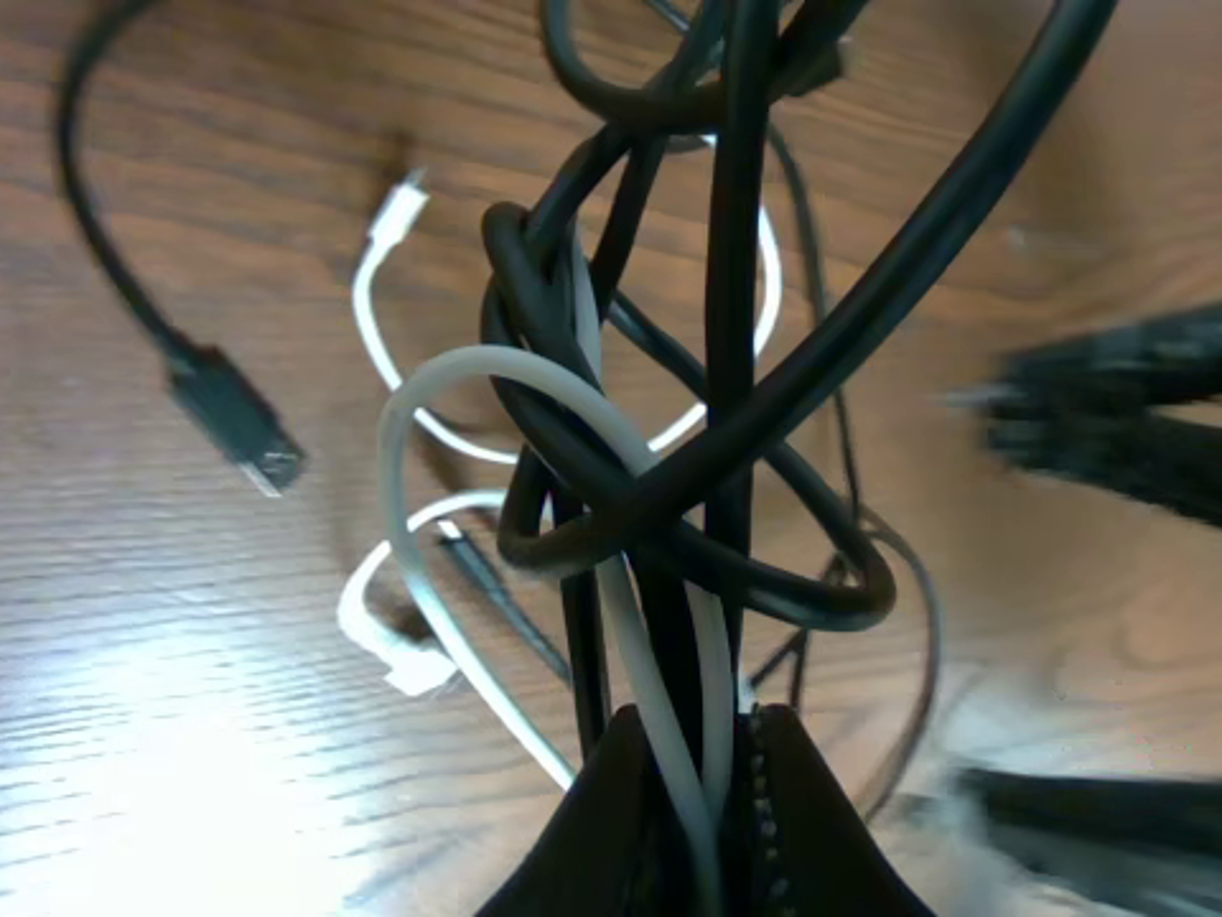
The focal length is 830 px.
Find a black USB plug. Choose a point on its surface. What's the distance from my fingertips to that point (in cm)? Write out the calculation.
Where the fingertips would meet: at (700, 753), depth ≈ 9.5 cm
Black USB plug: at (212, 390), depth ≈ 22.6 cm
Ahead = object depth - fingertip depth = 22.6 - 9.5 = 13.1 cm
Right of the fingertips ≈ -13.5 cm
Down from the fingertips ≈ -5.3 cm
Total distance = sqrt(ahead^2 + right^2 + down^2) = sqrt(13.1^2 + (-13.5)^2 + (-5.3)^2) = 19.5 cm
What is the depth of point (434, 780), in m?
0.278
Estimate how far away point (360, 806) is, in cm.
26.5
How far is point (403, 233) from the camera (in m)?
0.248
